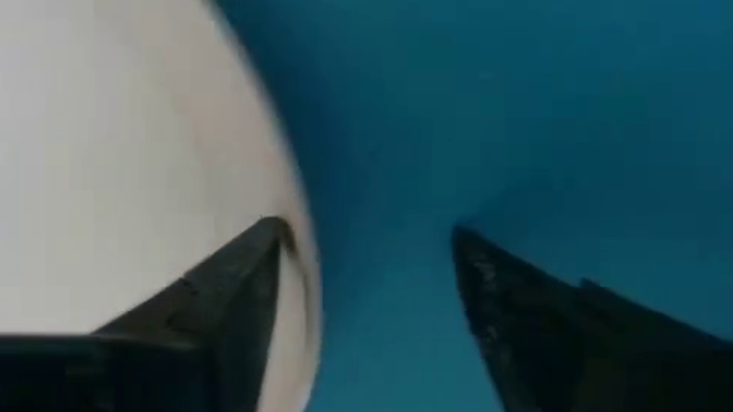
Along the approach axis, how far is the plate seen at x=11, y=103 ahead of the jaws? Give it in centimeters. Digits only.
1.9

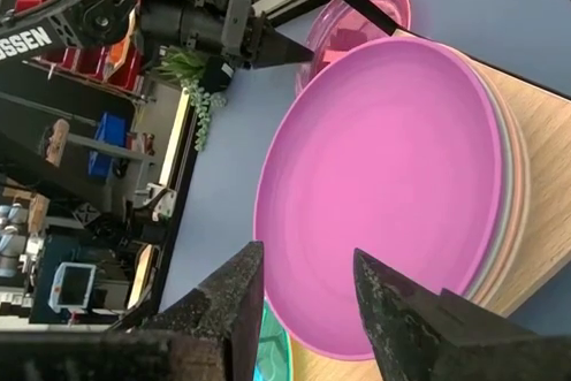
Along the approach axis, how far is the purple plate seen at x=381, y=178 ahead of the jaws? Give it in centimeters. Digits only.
13.2

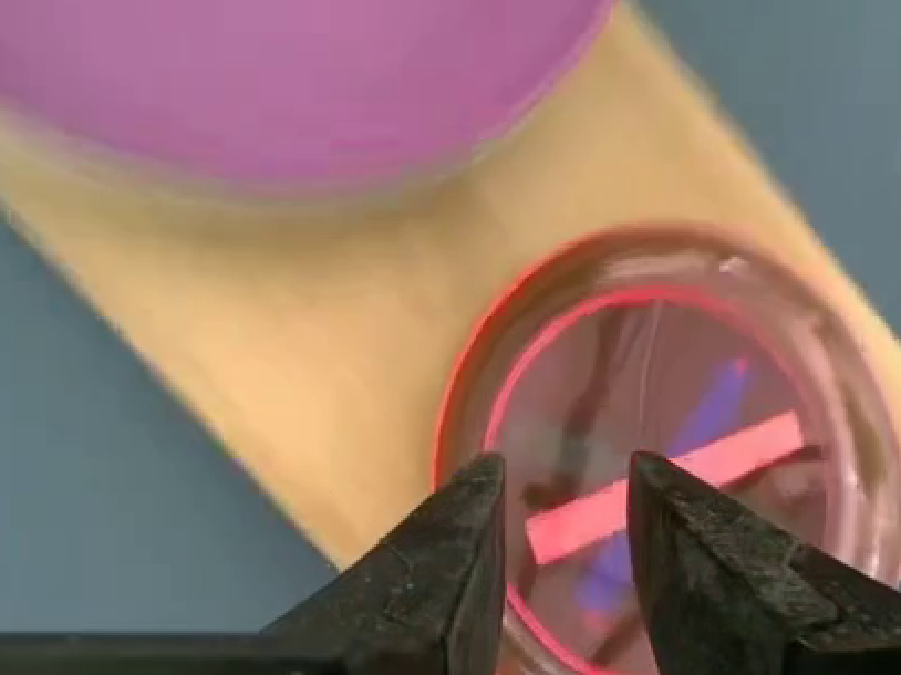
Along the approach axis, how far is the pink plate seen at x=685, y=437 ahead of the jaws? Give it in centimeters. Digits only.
10.2

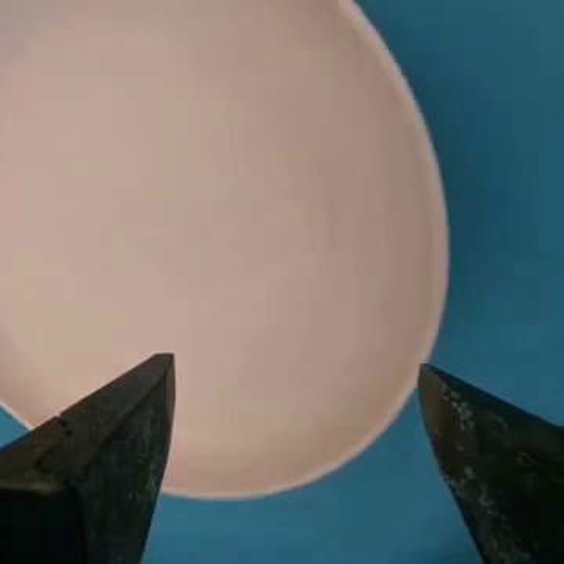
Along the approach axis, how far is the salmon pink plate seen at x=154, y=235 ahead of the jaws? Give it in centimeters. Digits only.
8.4

